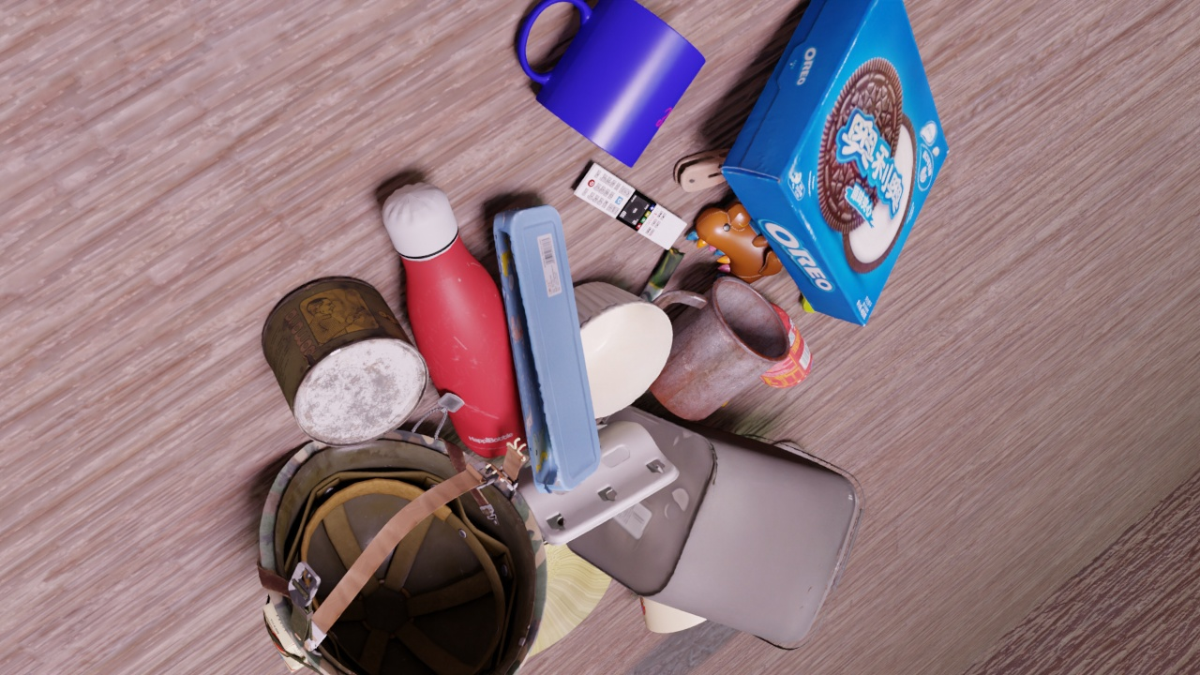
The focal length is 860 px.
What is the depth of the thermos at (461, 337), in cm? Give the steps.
Opposite edges: (419, 183), (494, 458)
True span across the view ≈ 20.6 cm
Span in the image = √((494 − 419)² + (458 − 183)²) = 285 px
Distance = focal length × true span / span in the image = 860 × 20.6 / 285 = 62.2 cm
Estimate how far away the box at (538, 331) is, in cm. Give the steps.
Opposite edges: (524, 209), (571, 490)
True span across the view ≈ 20.7 cm
Span in the image = √((571 − 524)² + (490 − 209)²) = 285 px
Distance = focal length × true span / span in the image = 860 × 20.7 / 285 = 62.5 cm
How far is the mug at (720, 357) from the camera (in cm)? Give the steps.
Opposite edges: (720, 277), (720, 408)
True span across the view ≈ 11.6 cm
Span in the image = 408 − 277 = 131 px
Distance = focal length × true span / span in the image = 860 × 11.6 / 131 = 76.2 cm
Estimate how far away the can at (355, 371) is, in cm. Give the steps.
Opposite edges: (306, 283), (383, 436)
True span across the view ≈ 11.5 cm
Span in the image = √((383 − 306)² + (436 − 283)²) = 171 px
Distance = focal length × true span / span in the image = 860 × 11.5 / 171 = 57.8 cm
